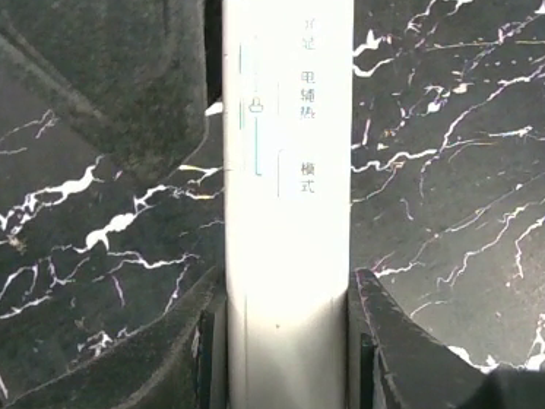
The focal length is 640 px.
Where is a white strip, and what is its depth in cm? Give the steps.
Location: (288, 10)
Edge pixels: (225, 165), (349, 167)
Apparent size = √((349 - 225)² + (167 - 165)²) = 124 px
Physical size ≈ 2.4 cm
Depth = focal length × physical size / apparent size = 640 × 2.4 / 124 = 12.4 cm
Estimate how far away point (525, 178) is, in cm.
37.2
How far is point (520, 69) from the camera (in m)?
0.394
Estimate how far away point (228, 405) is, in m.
0.133
